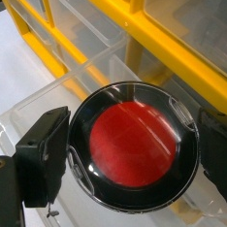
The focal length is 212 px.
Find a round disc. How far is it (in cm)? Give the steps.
Position in the image: (132, 145)
Edges: (133, 81), (133, 212)
Span in the image = 212 − 81 = 131 px
Actual span ≈ 5.1 cm
Distance from the camera = focal length × actual span / span in the image = 212 × 5.1 / 131 = 8.3 cm
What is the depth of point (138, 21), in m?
0.115
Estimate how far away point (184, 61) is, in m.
0.104
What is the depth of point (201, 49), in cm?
9.8
